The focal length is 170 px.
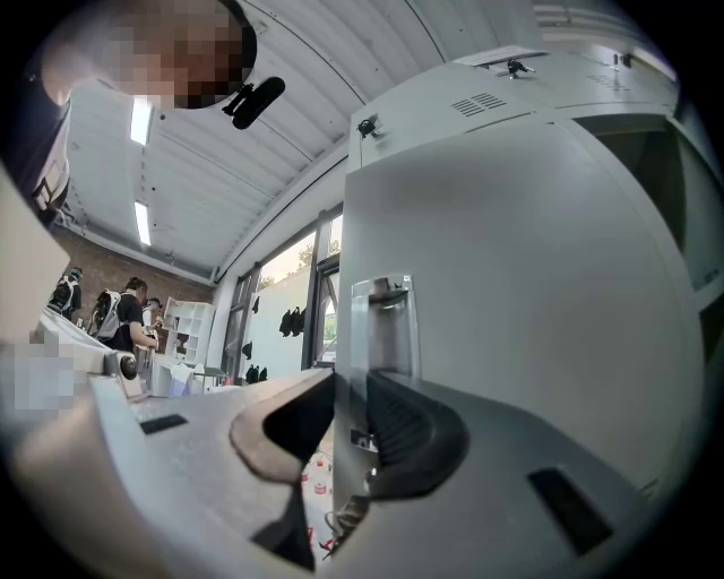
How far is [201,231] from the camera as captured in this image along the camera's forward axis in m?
2.190

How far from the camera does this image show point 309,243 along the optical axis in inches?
71.78

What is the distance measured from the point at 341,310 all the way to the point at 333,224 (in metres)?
1.728

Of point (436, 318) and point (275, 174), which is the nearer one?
point (436, 318)

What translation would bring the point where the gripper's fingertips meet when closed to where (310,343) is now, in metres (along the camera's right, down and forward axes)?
(-0.308, 0.352, 1.080)

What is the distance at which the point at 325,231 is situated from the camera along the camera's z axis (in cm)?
162.3

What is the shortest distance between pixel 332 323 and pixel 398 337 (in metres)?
1.233

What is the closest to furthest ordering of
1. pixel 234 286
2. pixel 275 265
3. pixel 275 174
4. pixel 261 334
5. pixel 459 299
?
pixel 459 299 → pixel 275 174 → pixel 261 334 → pixel 275 265 → pixel 234 286

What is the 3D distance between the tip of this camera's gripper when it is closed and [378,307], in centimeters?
4.7

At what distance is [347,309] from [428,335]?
57 mm

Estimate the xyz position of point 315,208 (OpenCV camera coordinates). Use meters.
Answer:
(-0.413, -0.839, 1.696)

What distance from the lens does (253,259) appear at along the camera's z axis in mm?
2601

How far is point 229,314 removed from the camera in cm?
283.1

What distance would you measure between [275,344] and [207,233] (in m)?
2.292

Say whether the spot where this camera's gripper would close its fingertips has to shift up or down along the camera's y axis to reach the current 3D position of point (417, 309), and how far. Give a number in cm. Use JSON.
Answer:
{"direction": "up", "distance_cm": 3.9}

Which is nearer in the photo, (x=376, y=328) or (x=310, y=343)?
(x=376, y=328)

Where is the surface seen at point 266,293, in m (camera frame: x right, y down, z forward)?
(-1.168, 0.079, 2.136)

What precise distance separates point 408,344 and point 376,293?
0.040 m

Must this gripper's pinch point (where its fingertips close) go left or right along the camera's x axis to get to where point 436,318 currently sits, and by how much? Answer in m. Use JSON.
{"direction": "right", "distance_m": 0.058}

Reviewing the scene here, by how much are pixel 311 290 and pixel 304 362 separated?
56.0cm

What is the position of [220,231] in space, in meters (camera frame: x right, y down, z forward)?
(-2.145, -0.904, 2.256)

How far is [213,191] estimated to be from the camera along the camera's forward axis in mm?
1598

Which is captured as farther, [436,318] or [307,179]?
[307,179]

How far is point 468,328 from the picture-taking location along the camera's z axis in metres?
0.091

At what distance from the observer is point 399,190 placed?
5.12 inches

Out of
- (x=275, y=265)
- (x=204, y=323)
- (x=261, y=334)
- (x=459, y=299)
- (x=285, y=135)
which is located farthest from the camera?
(x=204, y=323)

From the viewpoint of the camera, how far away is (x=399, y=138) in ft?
0.686
